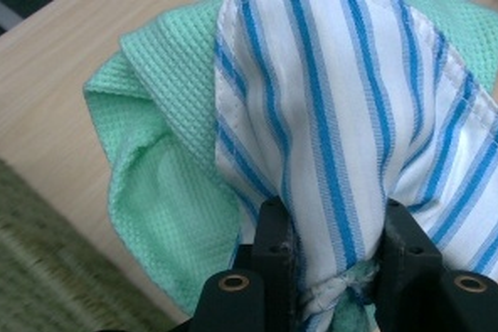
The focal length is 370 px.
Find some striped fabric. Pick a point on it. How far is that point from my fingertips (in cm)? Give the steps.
Where the fingertips would meet: pixel (329, 226), depth ≈ 11.4 cm
Striped fabric: pixel (360, 120), depth ≈ 8.4 cm
Forward = object depth − fingertip depth = 8.4 − 11.4 = -3.0 cm
Right of the fingertips ≈ 0.5 cm
Down from the fingertips ≈ -2.6 cm
Total distance = √(forward² + right² + down²) = √((-3.0)² + 0.5² + (-2.6)²) = 4.0 cm
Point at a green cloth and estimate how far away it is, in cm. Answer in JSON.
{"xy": [172, 208], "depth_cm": 13.2}
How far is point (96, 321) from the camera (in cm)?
15.0
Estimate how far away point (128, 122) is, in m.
0.131
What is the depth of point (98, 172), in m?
0.306
